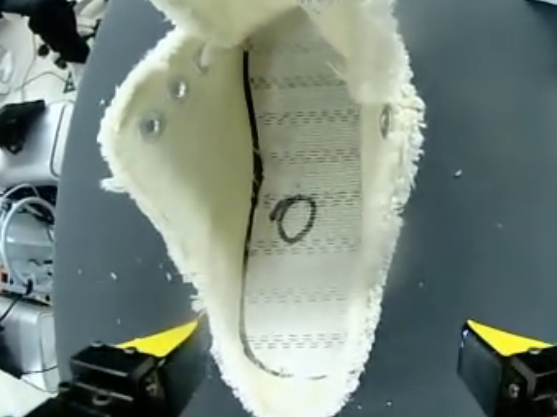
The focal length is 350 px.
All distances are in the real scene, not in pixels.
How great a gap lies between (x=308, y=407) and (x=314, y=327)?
4.3 cm

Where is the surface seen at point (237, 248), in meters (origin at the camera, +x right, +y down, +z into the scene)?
(-0.020, 0.019, 0.167)

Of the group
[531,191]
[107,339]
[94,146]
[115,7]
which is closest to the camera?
[531,191]

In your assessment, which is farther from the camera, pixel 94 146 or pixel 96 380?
pixel 94 146

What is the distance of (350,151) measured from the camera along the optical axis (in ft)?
0.598

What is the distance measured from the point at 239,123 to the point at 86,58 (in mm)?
1300

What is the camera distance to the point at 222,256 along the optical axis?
0.148 metres

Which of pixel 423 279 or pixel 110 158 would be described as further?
pixel 423 279

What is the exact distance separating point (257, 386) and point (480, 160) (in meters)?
0.173

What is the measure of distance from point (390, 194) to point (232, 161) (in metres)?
0.090

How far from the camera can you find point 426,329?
167 mm

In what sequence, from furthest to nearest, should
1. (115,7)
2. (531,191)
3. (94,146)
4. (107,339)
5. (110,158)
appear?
(115,7)
(94,146)
(107,339)
(531,191)
(110,158)

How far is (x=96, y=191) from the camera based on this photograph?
0.703 feet

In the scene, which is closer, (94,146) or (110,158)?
(110,158)

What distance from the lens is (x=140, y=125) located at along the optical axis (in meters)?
0.112

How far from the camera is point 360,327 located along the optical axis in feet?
0.412

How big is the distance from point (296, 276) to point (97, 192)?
146 mm

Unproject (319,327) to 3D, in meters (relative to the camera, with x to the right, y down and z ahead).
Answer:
(0.019, 0.060, 0.167)

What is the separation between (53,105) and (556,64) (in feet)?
3.444

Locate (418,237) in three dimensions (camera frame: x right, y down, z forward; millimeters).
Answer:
(75, 16, 176)

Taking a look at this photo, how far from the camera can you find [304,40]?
0.197m

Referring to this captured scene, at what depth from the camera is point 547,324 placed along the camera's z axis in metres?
0.153

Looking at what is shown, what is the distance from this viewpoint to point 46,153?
0.763 metres
